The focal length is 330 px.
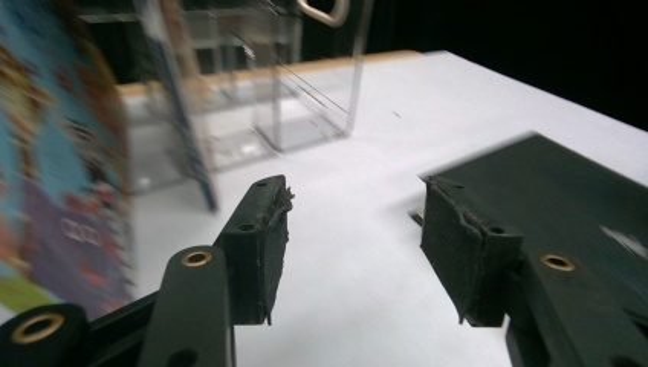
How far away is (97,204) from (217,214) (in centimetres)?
7.7

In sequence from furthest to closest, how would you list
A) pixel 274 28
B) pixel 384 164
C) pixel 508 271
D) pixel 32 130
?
pixel 384 164, pixel 274 28, pixel 32 130, pixel 508 271

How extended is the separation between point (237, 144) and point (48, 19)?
149 mm

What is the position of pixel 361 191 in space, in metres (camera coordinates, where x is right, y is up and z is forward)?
(0.029, -0.006, 0.267)

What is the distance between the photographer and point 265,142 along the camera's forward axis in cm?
30.4

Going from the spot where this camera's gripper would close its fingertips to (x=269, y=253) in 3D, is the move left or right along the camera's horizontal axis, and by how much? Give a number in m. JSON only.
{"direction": "left", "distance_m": 0.022}

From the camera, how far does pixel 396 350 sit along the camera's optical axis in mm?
170

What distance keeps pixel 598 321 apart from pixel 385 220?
192 mm

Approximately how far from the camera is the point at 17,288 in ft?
0.322

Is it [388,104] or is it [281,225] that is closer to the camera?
[281,225]

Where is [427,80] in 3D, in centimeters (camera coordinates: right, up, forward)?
(14.5, 14.8, 47.0)

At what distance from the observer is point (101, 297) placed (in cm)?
14.1

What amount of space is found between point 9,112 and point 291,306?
0.490 ft

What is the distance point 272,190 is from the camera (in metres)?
0.094

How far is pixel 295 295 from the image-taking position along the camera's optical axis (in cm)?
19.0

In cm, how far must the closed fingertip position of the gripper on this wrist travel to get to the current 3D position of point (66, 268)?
10.9

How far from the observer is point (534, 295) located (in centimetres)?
6.1

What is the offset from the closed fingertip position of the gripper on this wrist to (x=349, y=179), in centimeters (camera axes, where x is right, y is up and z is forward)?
(1.1, 1.1, 16.4)

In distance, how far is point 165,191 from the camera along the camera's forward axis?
0.247m

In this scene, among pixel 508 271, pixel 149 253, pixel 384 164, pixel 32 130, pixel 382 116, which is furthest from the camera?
pixel 382 116

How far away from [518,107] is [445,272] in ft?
1.374

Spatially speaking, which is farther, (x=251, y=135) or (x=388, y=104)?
(x=388, y=104)

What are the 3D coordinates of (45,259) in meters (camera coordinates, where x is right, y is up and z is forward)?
(-0.095, -0.025, 0.112)

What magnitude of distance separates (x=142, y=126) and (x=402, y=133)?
0.836 ft

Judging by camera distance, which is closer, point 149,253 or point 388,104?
point 149,253

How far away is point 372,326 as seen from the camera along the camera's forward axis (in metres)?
0.179

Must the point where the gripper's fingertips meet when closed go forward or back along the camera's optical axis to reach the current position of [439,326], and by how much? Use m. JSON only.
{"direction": "forward", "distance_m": 0.069}
